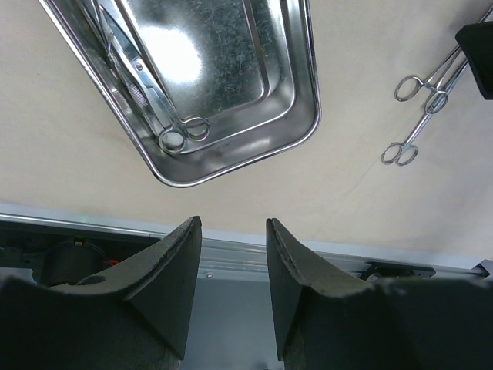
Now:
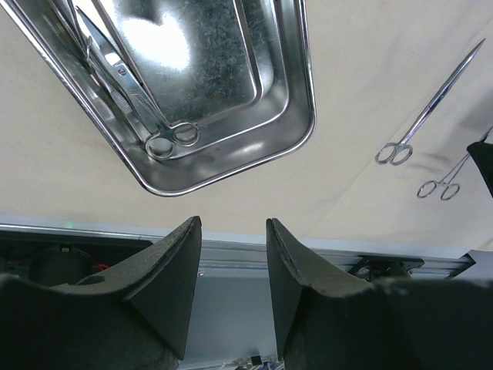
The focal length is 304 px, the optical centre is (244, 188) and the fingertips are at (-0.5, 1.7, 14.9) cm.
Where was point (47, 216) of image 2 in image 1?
[63, 209]
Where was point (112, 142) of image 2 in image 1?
[129, 132]
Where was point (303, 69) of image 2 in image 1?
[308, 66]
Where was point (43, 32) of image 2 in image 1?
[73, 29]
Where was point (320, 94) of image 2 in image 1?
[324, 91]
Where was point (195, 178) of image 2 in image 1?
[204, 171]
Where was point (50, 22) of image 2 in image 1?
[77, 19]
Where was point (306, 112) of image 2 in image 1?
[311, 107]
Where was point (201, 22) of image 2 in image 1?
[212, 21]
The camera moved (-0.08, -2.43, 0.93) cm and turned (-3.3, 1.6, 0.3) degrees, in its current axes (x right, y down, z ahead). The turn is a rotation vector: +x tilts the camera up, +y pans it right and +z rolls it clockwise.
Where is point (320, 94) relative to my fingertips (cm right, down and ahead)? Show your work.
In image 1: (324, 91)
Lens distortion: small
Corrected for the turn = (324, 91) rotated by (3.3, -1.6, -0.3) degrees = (316, 72)
Disparity in y = 72 - 94 = -22 px
Pixels from centre = 72 - 188 = -116 px
Depth = (focal length * move down - pixels from centre * move ahead) / disparity = (304 * (-2.43) - (-116) * 0.93) / (-22) = (-738.72 - (-107.88)) / (-22) = -630.84 / (-22) = 28.7 cm
Right of the camera = (x - centre x) * depth / focal length = (320 - 244) * 28.7 / 304 = 7.2 cm
Down from the camera = (y - centre y) * depth / focal length = (94 - 188) * 28.7 / 304 = -8.9 cm
From the fingertips = (right, down, depth) - fingertips = (7.2, -8.9, 28.7) - (-0.5, 1.7, 14.9) = (7.7, -10.6, 13.8) cm
Would the fingertips close on that exact spot? no
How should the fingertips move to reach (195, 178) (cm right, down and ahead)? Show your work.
In image 1: (204, 171)
Lens distortion: small
Corrected for the turn = (204, 171) rotated by (3.3, -1.6, -0.3) degrees = (195, 153)
Disparity in y = 153 - 178 = -25 px
Pixels from centre = 153 - 188 = -35 px
Depth = (focal length * move down - pixels from centre * move ahead) / disparity = (304 * (-2.43) - (-35) * 0.93) / (-25) = (-738.72 - (-32.55)) / (-25) = -706.17 / (-25) = 28.2 cm
Right of the camera = (x - centre x) * depth / focal length = (195 - 244) * 28.2 / 304 = -4.5 cm
Down from the camera = (y - centre y) * depth / focal length = (178 - 188) * 28.2 / 304 = -0.9 cm
From the fingertips = (right, down, depth) - fingertips = (-4.5, -0.9, 28.2) - (-0.5, 1.7, 14.9) = (-4.0, -2.6, 13.3) cm
Would the fingertips close on that exact spot? no
